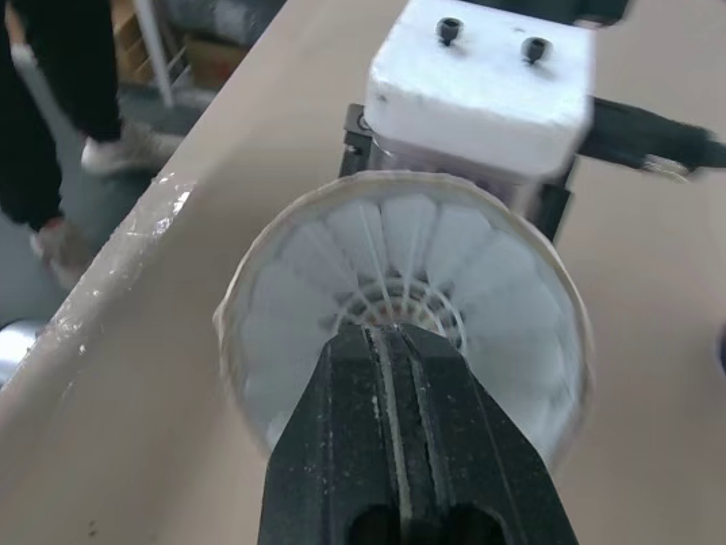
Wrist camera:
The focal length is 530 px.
1. what depth is the shuttlecock at pixel (311,279) at
In m, please. Return JSON.
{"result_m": 0.115}
2. Please give distance of the shuttlecock at pixel (311,279) from the surface at (533,137). In m, please. Return JSON.
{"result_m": 0.056}
3. Estimate the camera's range to the surface at (277,330). In m, please. Return JSON.
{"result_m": 0.113}
4. what's the real distance the surface at (509,382) to the surface at (383,181)
In m, please. Return JSON.
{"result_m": 0.049}
5. what is distance of the surface at (533,137) to the camera
In m, please. Return JSON.
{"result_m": 0.115}
6. Does the surface at (479,330) sit beyond the 0.28 m mark from the camera? Return JSON.
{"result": false}
7. Which has the larger depth value, the surface at (383,181) or the surface at (134,533)? Return JSON.
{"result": "surface at (134,533)"}
8. Along the viewing direction, how far away is the surface at (411,156)? In m, please. Return JSON.
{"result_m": 0.128}
